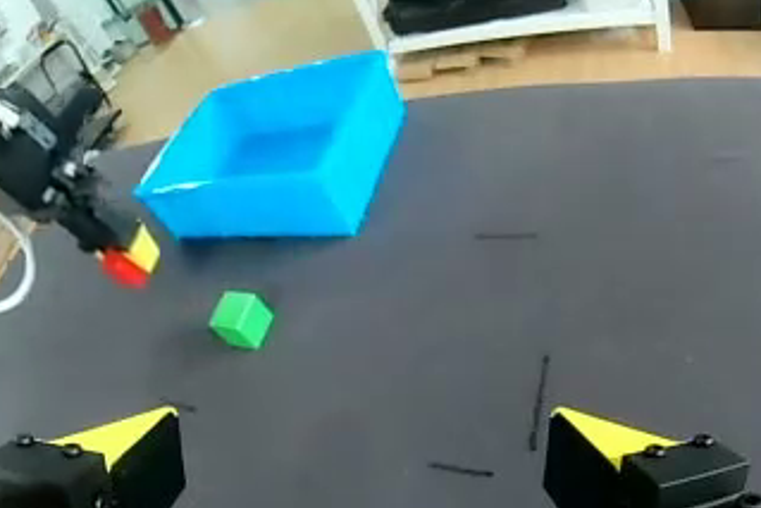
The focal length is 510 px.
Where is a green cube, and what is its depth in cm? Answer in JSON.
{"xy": [239, 318], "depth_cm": 35.1}
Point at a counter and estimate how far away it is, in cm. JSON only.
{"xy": [645, 282], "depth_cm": 28.0}
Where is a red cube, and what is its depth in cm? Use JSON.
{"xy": [130, 263], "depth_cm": 37.0}
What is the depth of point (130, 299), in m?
0.47
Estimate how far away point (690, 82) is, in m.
0.37
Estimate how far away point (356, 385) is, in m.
0.31
